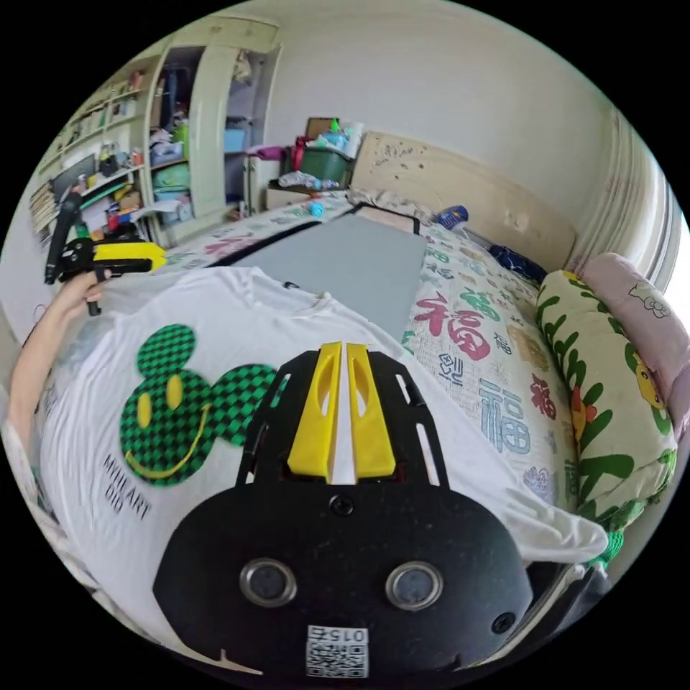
nearer the camera? the surface at [356, 337] or the surface at [367, 220]
surface at [356, 337]
Checking: how far is the surface at [249, 182] from my camera right now? Report lengths in meters. A rough figure will do. Leave out the unit.
2.2
Give the depth of the surface at [413, 203] relative to the camera. Report lengths in meters. A rough figure will do. Leave out the unit.
1.9
Say the depth of the surface at [322, 173]. Report lengths in meters. A rough figure will do. Leave out the unit.
1.9
Would the surface at [231, 440] be farther from the viewpoint than the surface at [237, 333]? Answer yes or no.
no
Q: distance between the surface at [413, 203] and the surface at [237, 333]? Report lengths in meters. A rough figure will do. Leave out the unit.
2.5
Estimate how far the surface at [249, 182] lies from the surface at [322, 173] in the physical scene. Report lengths in meters. A rough figure will do. Leave out the unit.
1.2
